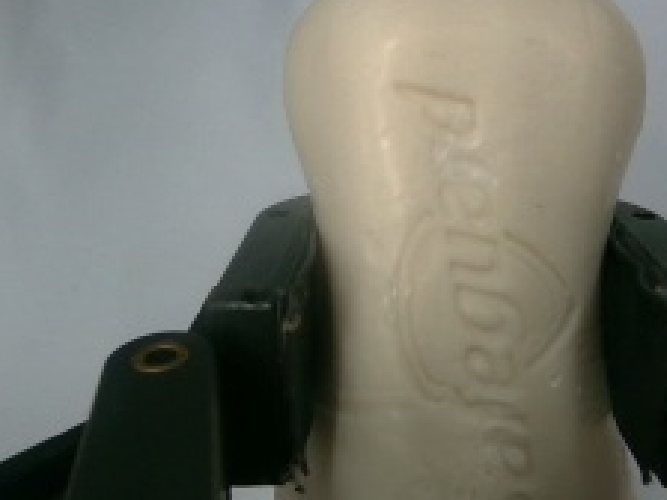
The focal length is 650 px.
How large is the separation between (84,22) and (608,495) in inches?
10.82

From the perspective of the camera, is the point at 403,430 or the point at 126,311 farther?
the point at 126,311

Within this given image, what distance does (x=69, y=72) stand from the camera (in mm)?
274

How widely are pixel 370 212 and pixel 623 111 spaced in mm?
31

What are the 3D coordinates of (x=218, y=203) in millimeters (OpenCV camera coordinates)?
(-45, -19, 263)

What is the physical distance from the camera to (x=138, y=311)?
25.8 cm

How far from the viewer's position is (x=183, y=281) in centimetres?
25.9

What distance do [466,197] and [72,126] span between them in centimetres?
24.0

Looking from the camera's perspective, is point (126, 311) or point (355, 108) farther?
point (126, 311)

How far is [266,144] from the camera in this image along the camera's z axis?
267 millimetres

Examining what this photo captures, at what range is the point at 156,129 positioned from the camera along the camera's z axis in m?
0.27

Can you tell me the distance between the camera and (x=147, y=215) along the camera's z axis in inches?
10.38

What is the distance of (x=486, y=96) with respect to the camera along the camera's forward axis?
2.59 inches

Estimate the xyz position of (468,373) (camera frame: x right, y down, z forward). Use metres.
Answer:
(0.015, 0.013, 0.070)

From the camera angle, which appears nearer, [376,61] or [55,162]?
[376,61]

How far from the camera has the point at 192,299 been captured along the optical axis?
0.26 meters

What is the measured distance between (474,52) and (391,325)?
3.0 cm

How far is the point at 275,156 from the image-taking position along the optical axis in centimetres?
26.6

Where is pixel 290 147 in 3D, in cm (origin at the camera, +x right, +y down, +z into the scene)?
(-1.7, -4.2, 26.7)

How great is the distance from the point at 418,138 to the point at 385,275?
1.5 centimetres
